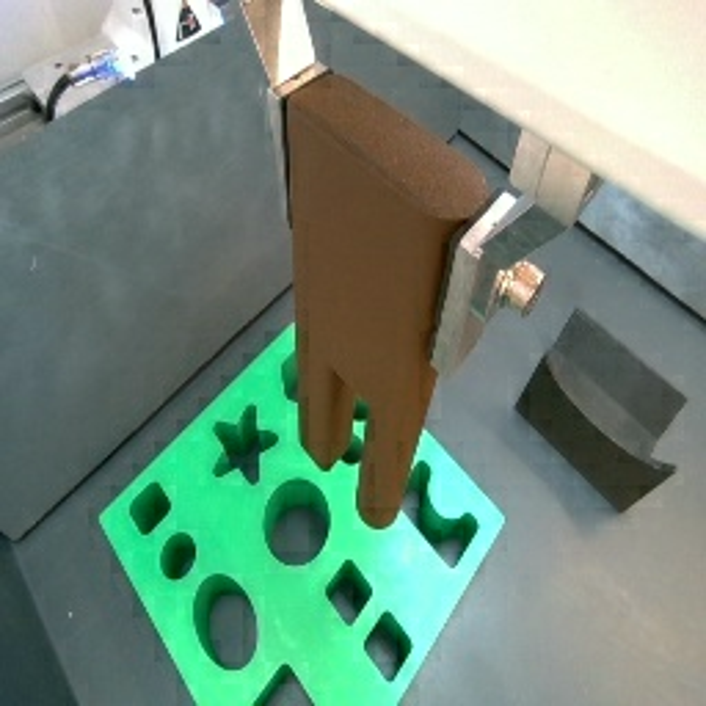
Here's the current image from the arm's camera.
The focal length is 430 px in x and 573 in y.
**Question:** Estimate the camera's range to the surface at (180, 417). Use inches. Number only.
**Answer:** 17.0

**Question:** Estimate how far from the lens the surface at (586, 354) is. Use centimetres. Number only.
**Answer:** 44.4

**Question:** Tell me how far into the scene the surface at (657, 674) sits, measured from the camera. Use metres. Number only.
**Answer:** 0.346

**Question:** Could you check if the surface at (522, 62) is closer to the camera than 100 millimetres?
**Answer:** yep

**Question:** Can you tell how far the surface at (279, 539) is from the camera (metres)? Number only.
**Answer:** 0.379

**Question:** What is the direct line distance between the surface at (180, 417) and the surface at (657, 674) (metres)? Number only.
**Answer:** 0.450

